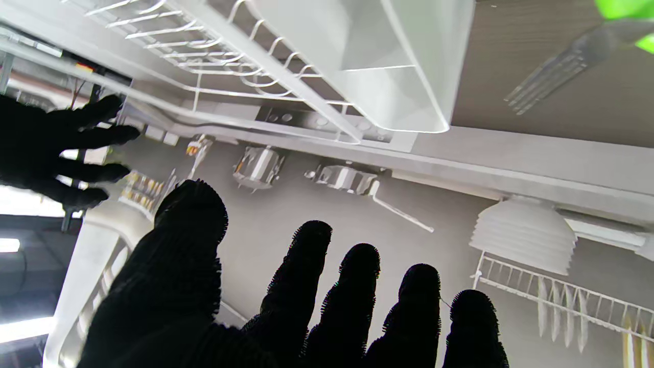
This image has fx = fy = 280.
Operator: Give me the range from the camera to point (410, 177).
Robot: Somewhere near 447 mm.
Operator: In this picture, how far from the camera is point (261, 164)?
Robot: Roughly 626 mm.
Operator: Point (534, 243) vs point (459, 171): is the first one farther from the camera?
Robot: No.
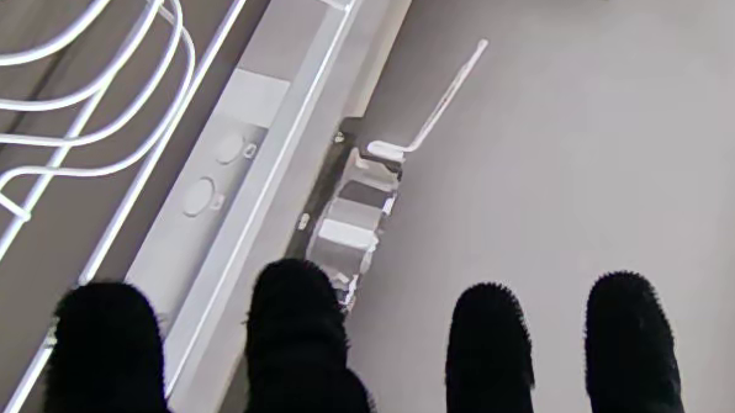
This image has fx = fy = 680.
Operator: Give me the range from the camera to point (73, 281).
Robot: Somewhere near 393 mm.
Operator: In this picture, how far from the camera is point (673, 236)?
Robot: Roughly 455 mm.
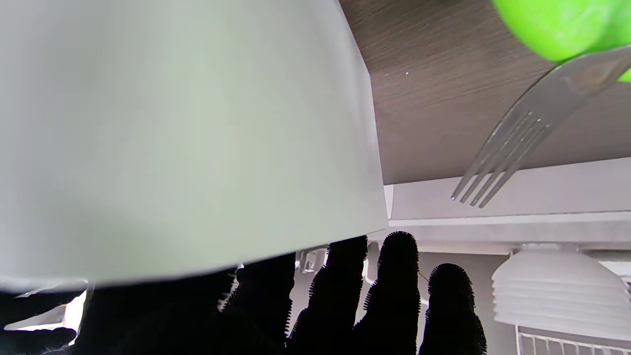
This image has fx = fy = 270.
Operator: Give me the range from the camera to point (543, 337).
Robot: Somewhere near 258 mm.
Operator: In this picture, how far from the camera is point (485, 100)?
Robot: Roughly 186 mm.
